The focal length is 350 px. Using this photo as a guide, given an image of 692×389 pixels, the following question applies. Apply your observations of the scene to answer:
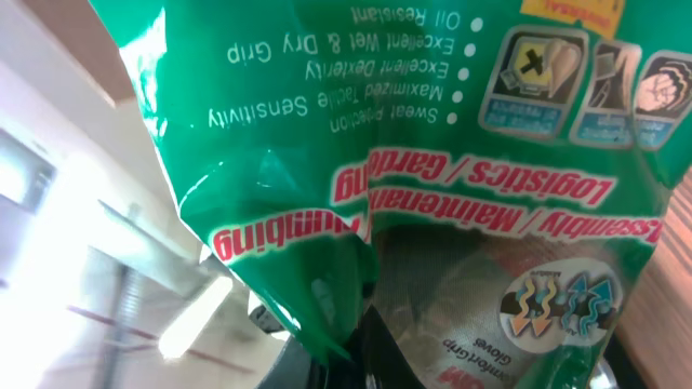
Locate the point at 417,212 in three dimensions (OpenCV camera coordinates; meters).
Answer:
(0.020, 0.005, 0.091)

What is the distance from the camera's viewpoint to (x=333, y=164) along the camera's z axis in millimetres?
67

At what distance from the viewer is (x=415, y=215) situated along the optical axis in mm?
92

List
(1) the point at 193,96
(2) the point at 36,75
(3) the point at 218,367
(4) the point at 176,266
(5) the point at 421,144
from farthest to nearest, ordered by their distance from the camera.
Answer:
(3) the point at 218,367 > (4) the point at 176,266 > (2) the point at 36,75 > (5) the point at 421,144 > (1) the point at 193,96

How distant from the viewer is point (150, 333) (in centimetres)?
264.1

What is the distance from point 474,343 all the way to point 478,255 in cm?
2.6

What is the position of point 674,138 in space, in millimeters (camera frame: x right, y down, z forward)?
(82, -13, 86)

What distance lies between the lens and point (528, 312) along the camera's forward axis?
0.320 feet

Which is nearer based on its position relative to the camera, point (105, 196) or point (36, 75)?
point (36, 75)

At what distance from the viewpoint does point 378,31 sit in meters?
0.070

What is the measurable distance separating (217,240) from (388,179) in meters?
0.042

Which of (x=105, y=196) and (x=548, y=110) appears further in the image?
(x=105, y=196)

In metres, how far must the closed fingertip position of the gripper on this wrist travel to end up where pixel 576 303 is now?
0.067

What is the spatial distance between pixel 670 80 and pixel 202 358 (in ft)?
11.545

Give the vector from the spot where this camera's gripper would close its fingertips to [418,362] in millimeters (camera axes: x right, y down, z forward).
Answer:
(22, 13, 3)

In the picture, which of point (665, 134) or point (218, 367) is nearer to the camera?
point (665, 134)

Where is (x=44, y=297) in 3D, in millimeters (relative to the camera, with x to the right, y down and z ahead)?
(-1649, 579, 1923)

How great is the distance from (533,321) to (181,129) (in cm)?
10.2

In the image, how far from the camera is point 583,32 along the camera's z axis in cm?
7.5

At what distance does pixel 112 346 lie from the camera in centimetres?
236.8

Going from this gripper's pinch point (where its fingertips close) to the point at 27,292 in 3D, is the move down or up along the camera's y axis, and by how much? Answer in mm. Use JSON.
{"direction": "down", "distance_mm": 489}

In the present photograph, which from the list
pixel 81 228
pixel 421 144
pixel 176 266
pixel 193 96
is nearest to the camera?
pixel 193 96

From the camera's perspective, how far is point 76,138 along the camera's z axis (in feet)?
6.957

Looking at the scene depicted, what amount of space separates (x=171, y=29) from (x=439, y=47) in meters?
0.052

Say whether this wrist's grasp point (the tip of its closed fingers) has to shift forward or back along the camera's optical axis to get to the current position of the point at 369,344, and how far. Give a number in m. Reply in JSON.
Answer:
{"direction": "back", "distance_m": 0.025}

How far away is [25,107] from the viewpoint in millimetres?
1882

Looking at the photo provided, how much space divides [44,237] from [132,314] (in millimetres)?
863
